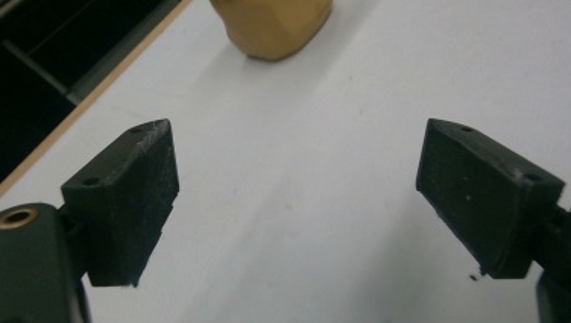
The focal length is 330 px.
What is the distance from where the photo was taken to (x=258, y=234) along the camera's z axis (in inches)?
6.28

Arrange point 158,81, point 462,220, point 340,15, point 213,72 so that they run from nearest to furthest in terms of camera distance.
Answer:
point 462,220 → point 340,15 → point 213,72 → point 158,81

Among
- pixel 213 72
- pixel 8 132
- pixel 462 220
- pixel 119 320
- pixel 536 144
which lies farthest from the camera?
pixel 8 132

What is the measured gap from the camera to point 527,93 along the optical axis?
0.143m

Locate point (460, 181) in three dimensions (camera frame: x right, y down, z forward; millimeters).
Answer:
(46, 5, 87)

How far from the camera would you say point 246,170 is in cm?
19.0

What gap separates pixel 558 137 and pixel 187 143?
203mm

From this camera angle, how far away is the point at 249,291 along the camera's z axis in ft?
0.471

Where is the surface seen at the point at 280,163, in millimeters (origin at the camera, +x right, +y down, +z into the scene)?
(-3, 1, 182)

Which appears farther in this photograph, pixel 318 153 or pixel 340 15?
pixel 340 15

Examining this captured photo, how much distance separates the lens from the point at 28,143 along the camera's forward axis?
134.5 centimetres

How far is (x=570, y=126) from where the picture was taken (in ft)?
0.418

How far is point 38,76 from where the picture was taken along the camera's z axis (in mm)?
1312

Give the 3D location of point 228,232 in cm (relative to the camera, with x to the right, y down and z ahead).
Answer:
(-2.9, 3.7, 16.8)

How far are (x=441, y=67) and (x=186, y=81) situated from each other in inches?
8.26

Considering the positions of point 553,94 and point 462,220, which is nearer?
point 462,220

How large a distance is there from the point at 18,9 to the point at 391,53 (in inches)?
42.73

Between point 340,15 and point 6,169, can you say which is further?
point 6,169

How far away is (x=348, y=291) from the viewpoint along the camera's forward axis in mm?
126

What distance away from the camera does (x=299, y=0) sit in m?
0.221

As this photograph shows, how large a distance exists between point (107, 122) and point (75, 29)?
4.646ft

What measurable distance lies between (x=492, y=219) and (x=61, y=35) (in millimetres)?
1718

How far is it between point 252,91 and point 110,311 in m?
0.161
